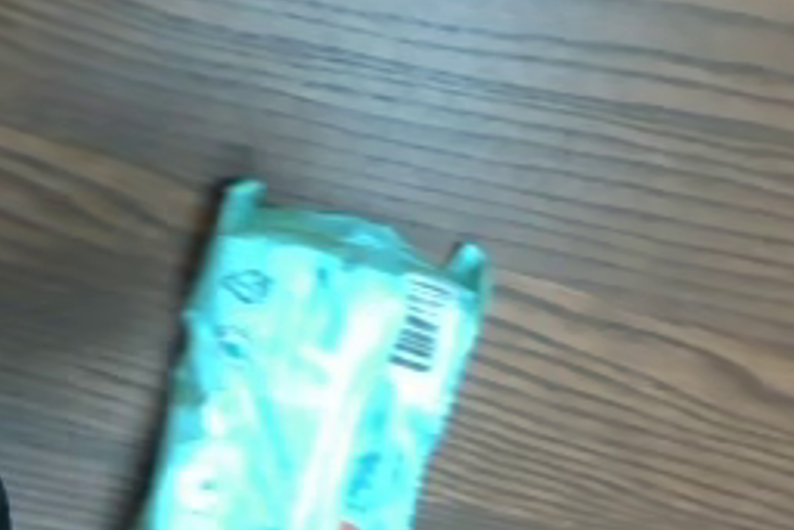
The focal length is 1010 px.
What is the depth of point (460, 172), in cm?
29.4
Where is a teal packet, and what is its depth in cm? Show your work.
Pixel: (330, 323)
Edge pixels: (170, 411), (420, 484)
Span in the image = √((420 - 170)² + (484 - 411)²) = 260 px
Real span ≈ 6.8 cm
Distance from the camera = focal length × real span / span in the image = 1010 × 6.8 / 260 = 26.4 cm
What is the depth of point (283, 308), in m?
0.262
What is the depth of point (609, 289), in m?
0.313
